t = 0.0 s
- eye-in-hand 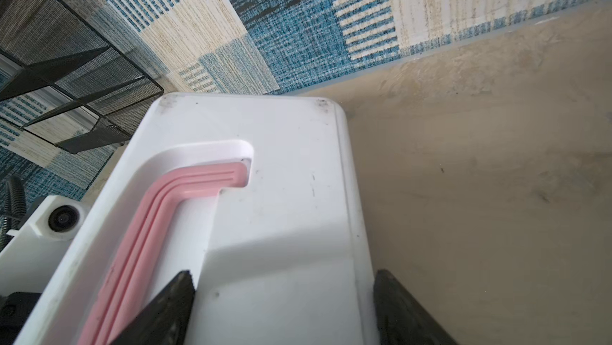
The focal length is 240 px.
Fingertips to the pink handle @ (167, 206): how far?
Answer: 3.3 inches.
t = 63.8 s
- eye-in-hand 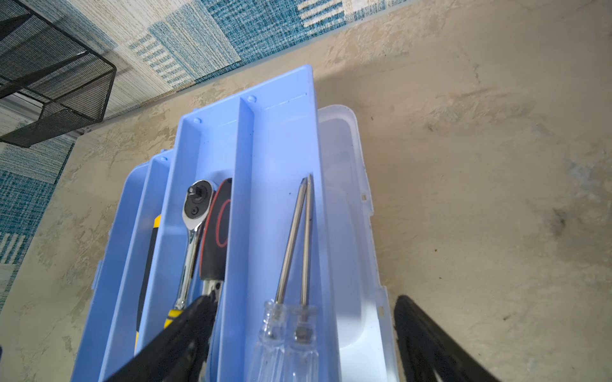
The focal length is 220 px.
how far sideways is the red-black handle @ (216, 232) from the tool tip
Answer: Left: 2.1 inches.
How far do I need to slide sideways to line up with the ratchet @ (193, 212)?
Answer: Left: 3.0 inches.
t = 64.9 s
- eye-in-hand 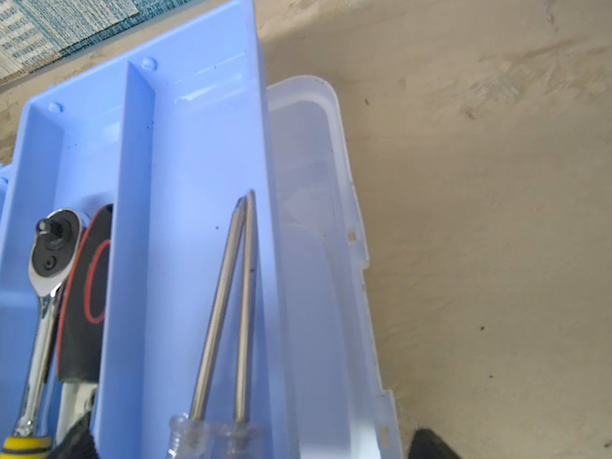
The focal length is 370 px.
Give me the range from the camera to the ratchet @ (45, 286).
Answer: 5.8 inches.
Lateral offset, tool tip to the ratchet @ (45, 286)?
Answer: Left: 3.2 inches.
